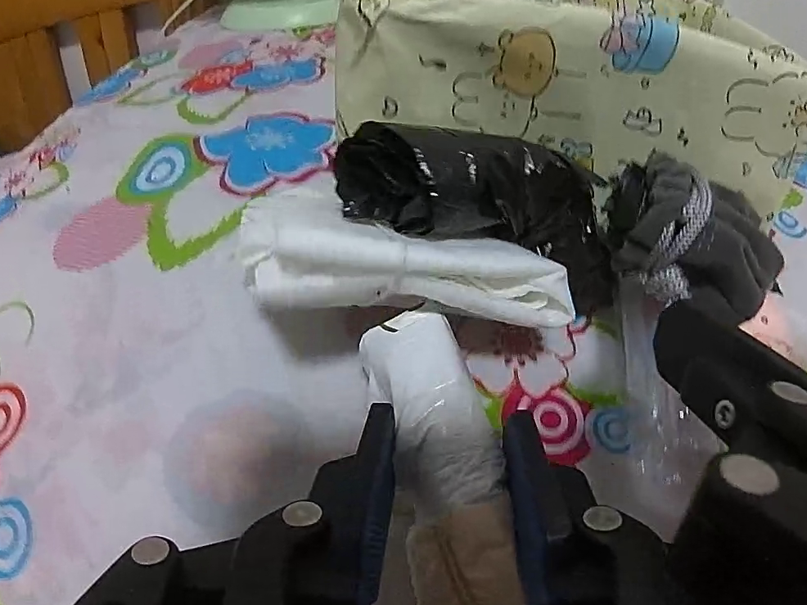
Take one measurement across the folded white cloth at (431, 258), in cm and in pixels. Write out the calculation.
True size: about 8.9 cm
Endpoints: (237, 243), (564, 269)
Size in pixels = sqrt((564 - 237)^2 + (269 - 243)^2) = 328 px
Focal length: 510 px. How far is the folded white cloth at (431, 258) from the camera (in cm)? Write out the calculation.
Distance = focal length * true size / size in pixels = 510 * 8.9 / 328 = 13.8 cm
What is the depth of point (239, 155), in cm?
24.9
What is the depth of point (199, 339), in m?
0.16
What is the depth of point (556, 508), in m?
0.08
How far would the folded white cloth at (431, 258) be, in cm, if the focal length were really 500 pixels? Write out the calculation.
Distance = focal length * true size / size in pixels = 500 * 8.9 / 328 = 13.6 cm
